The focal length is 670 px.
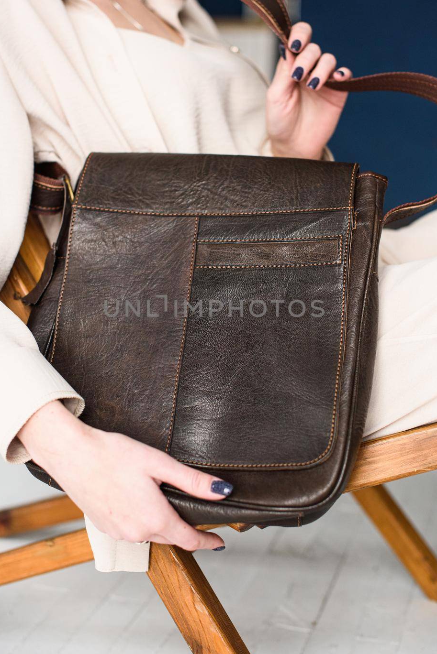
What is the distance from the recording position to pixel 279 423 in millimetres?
625

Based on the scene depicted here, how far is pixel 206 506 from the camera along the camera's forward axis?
608 millimetres

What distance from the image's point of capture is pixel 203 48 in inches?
43.0

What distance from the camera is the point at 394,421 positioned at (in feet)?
2.29

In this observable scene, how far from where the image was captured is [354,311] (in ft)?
2.12

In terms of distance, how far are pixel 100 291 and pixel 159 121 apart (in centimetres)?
36

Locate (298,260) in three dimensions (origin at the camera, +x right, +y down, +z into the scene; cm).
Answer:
(8, -7, 68)

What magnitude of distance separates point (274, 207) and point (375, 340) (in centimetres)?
18

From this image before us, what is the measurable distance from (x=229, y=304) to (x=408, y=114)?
2440 mm

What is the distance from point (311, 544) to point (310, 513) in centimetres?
76

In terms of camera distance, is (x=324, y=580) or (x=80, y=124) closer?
(x=80, y=124)

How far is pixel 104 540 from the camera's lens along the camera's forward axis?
695 millimetres

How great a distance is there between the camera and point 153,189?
0.74 m

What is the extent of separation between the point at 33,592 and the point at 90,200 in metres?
0.76

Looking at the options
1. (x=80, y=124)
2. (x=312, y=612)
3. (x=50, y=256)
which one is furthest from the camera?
(x=312, y=612)

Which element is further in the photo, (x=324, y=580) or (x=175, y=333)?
(x=324, y=580)

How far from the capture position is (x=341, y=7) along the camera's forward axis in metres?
2.84

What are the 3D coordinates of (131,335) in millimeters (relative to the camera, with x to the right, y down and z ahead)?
(-89, 9, 692)

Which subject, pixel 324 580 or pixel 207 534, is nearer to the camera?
pixel 207 534

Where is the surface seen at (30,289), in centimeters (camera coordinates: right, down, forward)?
(-23, -5, 81)

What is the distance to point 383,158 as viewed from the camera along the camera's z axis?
2.92 metres

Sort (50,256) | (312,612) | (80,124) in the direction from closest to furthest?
(50,256) → (80,124) → (312,612)

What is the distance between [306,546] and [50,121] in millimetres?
908
